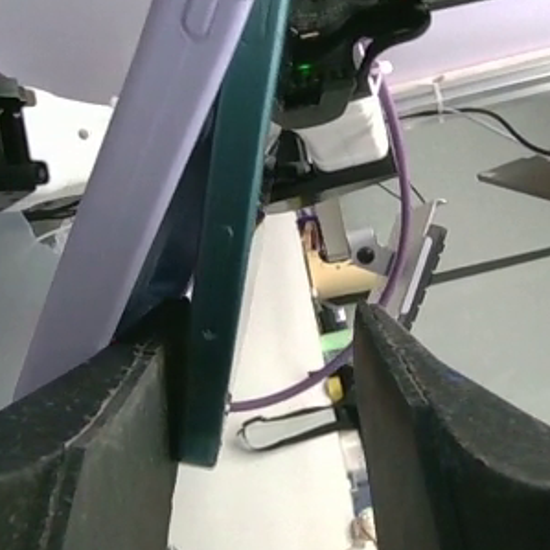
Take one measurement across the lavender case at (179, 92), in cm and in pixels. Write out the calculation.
Real size ≈ 1.2 cm
Opposite edges: (127, 76), (212, 102)
Size in the image = √((212 - 127)² + (102 - 76)²) = 89 px
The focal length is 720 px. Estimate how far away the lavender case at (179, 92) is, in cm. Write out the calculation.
Distance = focal length · real size / size in the image = 720 · 1.2 / 89 = 9.7 cm
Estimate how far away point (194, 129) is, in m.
0.096
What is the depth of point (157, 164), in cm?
9.8
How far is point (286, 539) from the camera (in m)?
2.178
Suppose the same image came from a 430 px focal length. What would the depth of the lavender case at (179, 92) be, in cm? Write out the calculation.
Distance = focal length · real size / size in the image = 430 · 1.2 / 89 = 5.8 cm
